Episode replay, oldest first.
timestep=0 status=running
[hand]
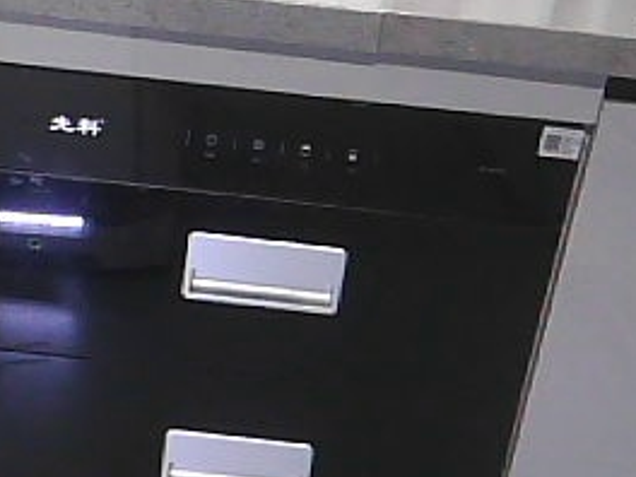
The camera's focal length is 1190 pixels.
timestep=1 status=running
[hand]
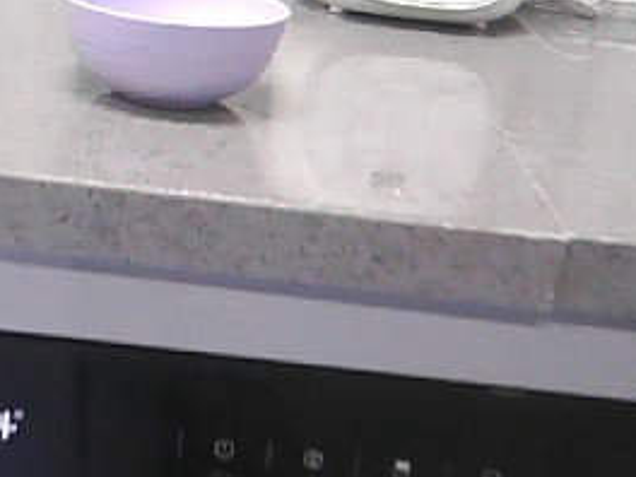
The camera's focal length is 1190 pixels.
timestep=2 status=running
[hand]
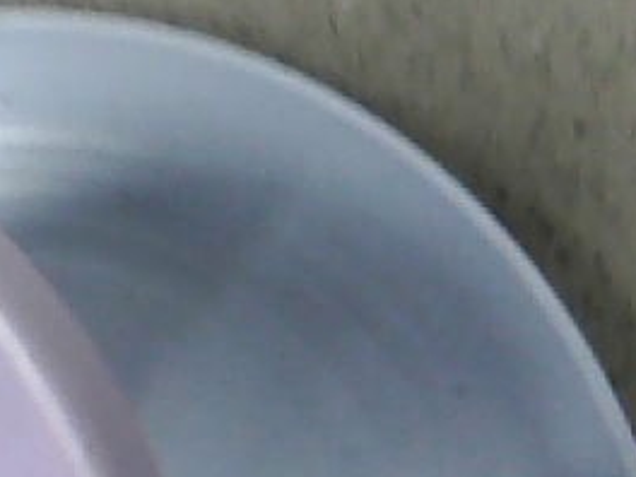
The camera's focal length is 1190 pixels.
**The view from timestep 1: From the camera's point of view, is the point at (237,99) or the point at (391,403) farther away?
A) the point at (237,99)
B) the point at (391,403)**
A)

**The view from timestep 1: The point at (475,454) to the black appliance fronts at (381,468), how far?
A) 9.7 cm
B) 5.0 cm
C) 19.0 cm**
B)

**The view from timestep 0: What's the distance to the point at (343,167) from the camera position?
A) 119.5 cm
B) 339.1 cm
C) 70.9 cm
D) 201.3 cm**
A)

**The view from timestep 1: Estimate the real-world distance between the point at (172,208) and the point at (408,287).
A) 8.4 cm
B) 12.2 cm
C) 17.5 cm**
B)

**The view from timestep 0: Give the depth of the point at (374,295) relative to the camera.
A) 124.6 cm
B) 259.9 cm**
A)

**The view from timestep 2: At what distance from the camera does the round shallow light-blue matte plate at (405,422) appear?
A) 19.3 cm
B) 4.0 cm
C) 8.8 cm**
A)

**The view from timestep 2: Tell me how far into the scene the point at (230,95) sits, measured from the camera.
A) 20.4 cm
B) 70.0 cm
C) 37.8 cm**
A)

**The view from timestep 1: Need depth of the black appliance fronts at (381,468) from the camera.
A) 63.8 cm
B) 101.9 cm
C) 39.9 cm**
A)

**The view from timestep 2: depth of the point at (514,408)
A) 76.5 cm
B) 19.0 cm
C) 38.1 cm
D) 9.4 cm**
B)

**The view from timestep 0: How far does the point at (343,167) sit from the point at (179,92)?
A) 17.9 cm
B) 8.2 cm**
A)

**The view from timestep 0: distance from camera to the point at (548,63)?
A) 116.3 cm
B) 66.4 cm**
A)

